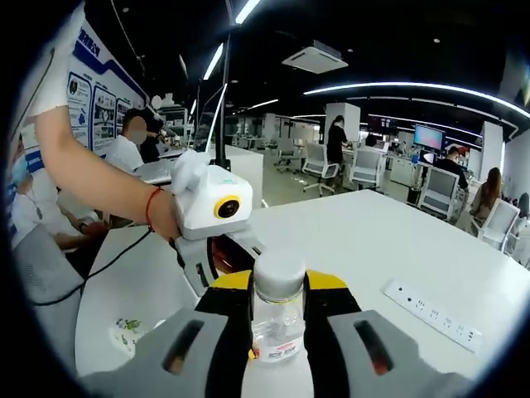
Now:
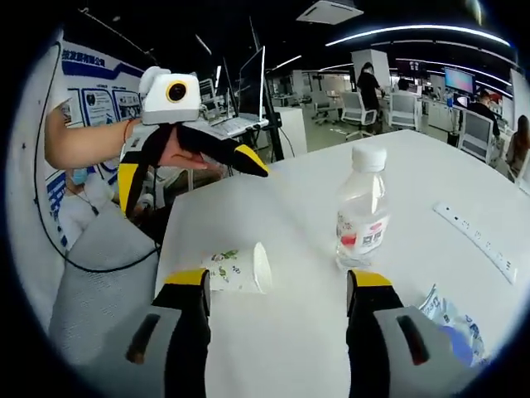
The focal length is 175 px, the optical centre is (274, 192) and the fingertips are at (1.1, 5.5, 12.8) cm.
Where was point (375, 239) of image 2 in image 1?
[287, 352]
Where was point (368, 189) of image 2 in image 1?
[277, 318]
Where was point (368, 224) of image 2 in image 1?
[274, 346]
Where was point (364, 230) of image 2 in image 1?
[270, 349]
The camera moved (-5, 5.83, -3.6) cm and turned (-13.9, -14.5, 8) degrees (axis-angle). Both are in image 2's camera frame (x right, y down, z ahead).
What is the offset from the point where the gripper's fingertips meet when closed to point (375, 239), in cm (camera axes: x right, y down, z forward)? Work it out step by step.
In image 1: (287, 352)
Lens distortion: too large to triangulate
Depth ≈ 16.2 cm
Right of the camera ≈ 10.9 cm
Down from the camera ≈ 5.0 cm
Offset = (right, down, depth) - fingertips = (10.9, 5.0, 16.2) - (1.1, 5.5, 12.8) = (9.8, -0.5, 3.4) cm
Would the fingertips close on that exact spot? no
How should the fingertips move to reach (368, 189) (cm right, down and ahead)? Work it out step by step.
In image 1: (277, 318)
Lens distortion: too large to triangulate
Depth ≈ 14.3 cm
Right of the camera ≈ 8.6 cm
Down from the camera ≈ -0.3 cm
Offset = (right, down, depth) - fingertips = (8.6, -0.3, 14.3) - (1.1, 5.5, 12.8) = (7.5, -5.8, 1.5) cm
Would the fingertips close on that exact spot? no
